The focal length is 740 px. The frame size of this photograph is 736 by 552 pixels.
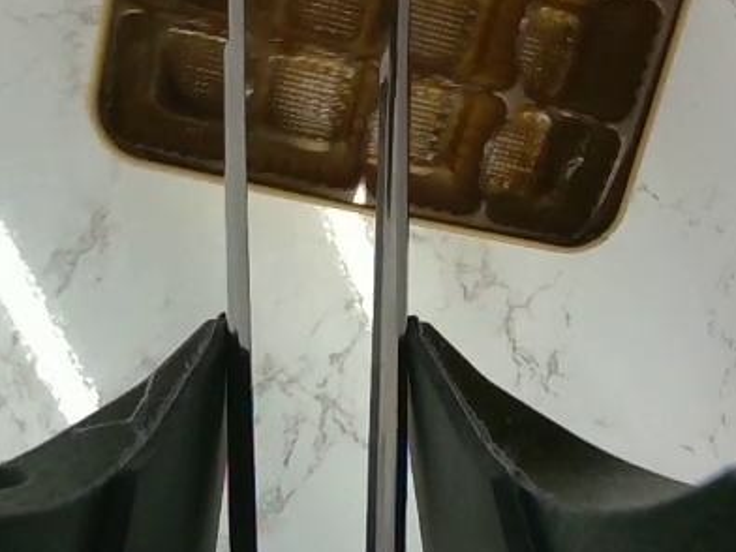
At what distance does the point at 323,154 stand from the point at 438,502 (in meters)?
0.183

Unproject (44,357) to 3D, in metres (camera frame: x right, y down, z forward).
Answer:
(-0.132, 0.033, 0.293)

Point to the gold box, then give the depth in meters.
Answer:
[198, 64], 0.265 meters

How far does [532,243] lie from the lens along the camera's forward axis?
0.253m

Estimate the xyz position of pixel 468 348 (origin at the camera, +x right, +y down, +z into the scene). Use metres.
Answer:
(0.043, 0.031, 0.324)

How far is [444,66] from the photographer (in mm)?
276

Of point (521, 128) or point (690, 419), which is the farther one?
point (690, 419)

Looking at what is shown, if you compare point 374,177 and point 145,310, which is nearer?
point 374,177

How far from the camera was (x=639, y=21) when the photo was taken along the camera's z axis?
0.248 metres

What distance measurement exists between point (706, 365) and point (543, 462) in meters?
0.299

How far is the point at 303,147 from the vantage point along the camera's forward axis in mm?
272

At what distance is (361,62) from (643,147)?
0.338ft

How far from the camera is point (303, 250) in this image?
29.9cm

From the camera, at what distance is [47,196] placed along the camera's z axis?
27.6cm

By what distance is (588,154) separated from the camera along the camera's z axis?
0.269 metres

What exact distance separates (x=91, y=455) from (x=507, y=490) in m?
0.045

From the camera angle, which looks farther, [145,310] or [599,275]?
[599,275]

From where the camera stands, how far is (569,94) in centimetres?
28.1
